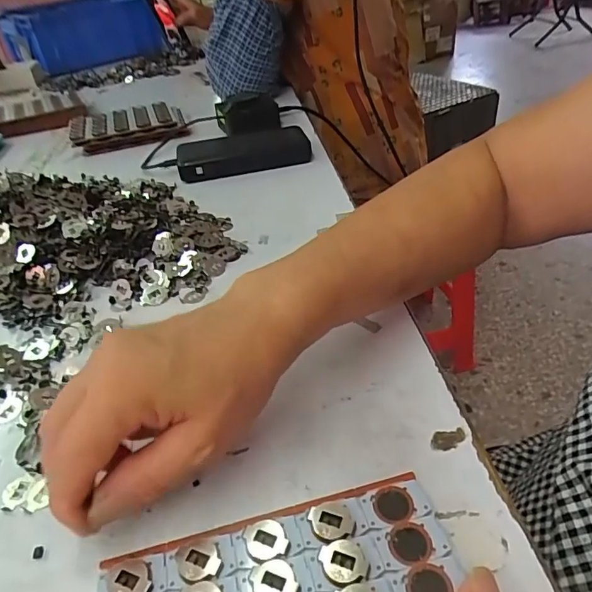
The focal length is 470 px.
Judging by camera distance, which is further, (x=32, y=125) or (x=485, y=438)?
(x=485, y=438)

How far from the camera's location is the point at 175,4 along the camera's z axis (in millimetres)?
1044

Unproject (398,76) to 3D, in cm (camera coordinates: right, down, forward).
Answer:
(18.4, -39.4, 84.2)

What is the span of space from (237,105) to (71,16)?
25.73 inches

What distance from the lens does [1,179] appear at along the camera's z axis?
0.414 m

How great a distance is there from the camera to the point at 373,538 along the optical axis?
208mm

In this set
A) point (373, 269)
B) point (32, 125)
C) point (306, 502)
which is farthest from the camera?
point (32, 125)

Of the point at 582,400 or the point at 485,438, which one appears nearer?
the point at 582,400

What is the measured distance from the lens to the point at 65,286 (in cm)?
37.7

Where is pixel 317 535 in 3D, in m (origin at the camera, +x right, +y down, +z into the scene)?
(0.010, 0.106, 0.208)

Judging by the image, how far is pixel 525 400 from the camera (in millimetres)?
1178

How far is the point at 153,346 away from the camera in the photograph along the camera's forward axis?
0.199 m

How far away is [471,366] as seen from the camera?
1.277 metres

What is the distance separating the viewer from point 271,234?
17.07 inches

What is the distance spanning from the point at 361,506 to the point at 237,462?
0.068 metres

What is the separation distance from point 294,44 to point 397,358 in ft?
2.066

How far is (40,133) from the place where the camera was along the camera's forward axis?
69.4cm

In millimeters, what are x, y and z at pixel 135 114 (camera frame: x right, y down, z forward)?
(-227, -256, 663)

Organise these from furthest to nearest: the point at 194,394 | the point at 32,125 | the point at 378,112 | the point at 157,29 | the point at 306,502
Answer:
1. the point at 157,29
2. the point at 378,112
3. the point at 32,125
4. the point at 306,502
5. the point at 194,394

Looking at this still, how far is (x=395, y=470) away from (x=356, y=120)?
734mm

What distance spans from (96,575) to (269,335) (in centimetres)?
13.0

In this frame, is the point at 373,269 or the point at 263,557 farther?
the point at 373,269

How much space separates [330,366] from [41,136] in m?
0.627
